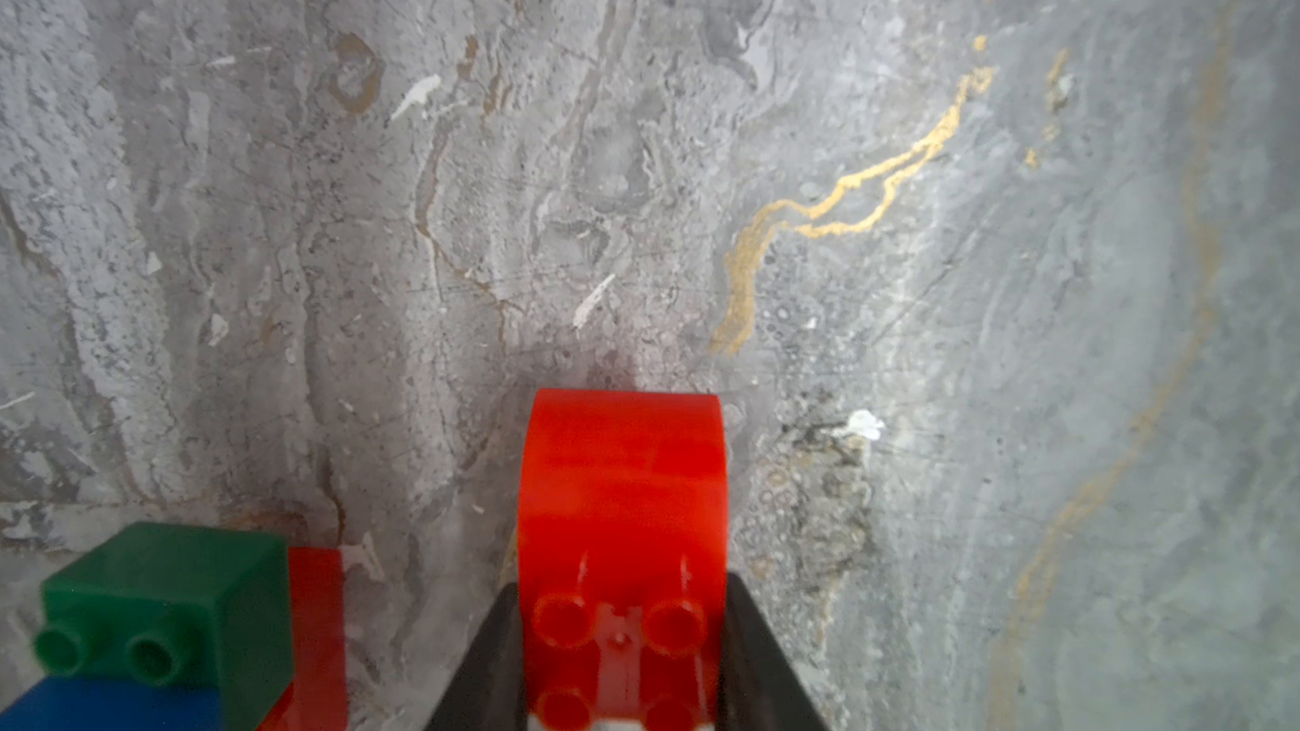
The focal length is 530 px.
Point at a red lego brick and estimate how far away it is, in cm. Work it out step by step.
Location: (582, 526)
Endpoints: (518, 561), (725, 569)
Apparent size = sqrt((725 - 518)^2 + (569 - 561)^2) = 207 px
Actual size ≈ 3.0 cm
Distance = focal length * actual size / apparent size = 530 * 3.0 / 207 = 7.7 cm
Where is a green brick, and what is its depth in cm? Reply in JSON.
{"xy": [171, 608], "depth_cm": 8.8}
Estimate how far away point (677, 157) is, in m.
0.111
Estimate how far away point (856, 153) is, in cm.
10.9
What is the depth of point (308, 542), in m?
0.129
